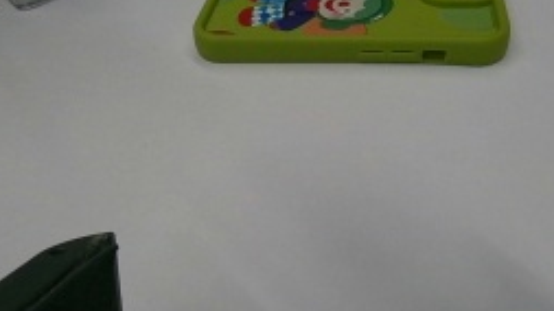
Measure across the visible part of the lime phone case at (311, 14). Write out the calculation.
Physical size ~ 15.0 cm
Endpoints: (200, 14), (506, 14)
Apparent size = 506 - 200 = 306 px
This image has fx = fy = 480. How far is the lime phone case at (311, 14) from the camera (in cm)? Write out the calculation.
Distance from the camera = focal length * physical size / apparent size = 480 * 15.0 / 306 = 23.5 cm
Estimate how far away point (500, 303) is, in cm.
14.6
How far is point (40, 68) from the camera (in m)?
0.251
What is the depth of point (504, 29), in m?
0.215
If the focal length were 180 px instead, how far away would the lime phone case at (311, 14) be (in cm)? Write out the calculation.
Distance from the camera = focal length * physical size / apparent size = 180 * 15.0 / 306 = 8.8 cm
